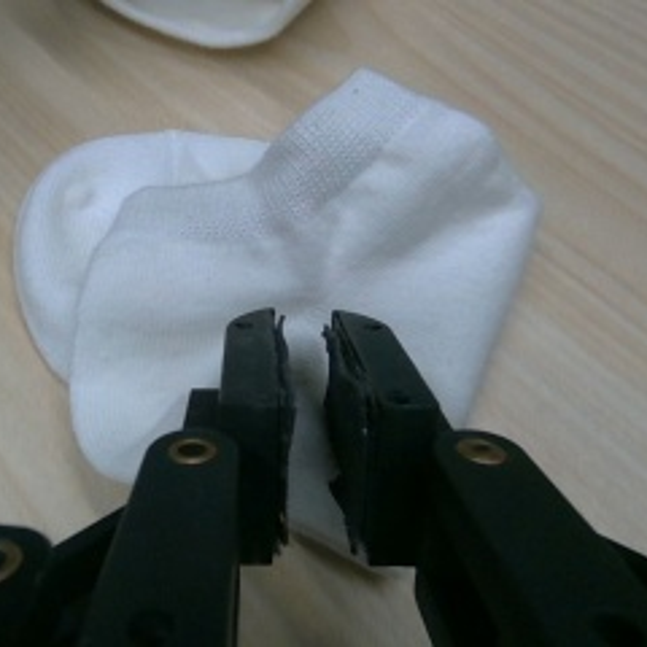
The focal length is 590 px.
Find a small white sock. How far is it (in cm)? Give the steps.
Location: (373, 222)
Edge pixels: (113, 225), (483, 366)
Apparent size = √((483 − 113)² + (366 − 225)²) = 396 px
True size ≈ 6.9 cm
Depth = focal length × true size ÷ apparent size = 590 × 6.9 ÷ 396 = 10.3 cm
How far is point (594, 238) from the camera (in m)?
0.136
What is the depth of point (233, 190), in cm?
10.4
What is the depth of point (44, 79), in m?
0.157
